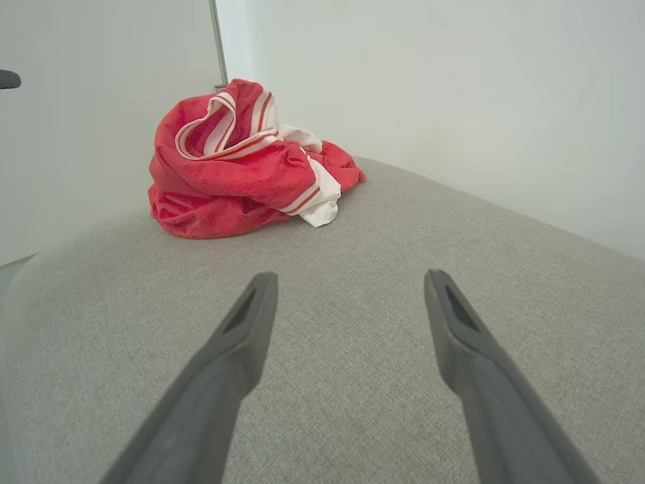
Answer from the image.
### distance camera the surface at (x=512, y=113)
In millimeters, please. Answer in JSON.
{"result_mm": 534}

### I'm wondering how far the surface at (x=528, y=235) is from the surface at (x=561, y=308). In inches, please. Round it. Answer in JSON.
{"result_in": 4}

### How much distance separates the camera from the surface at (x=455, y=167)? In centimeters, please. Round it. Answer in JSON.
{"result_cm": 64}

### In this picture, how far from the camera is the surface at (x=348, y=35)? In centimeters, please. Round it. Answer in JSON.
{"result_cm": 75}

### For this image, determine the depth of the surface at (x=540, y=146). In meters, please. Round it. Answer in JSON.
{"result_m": 0.51}

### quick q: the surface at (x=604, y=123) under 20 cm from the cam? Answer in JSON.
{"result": false}

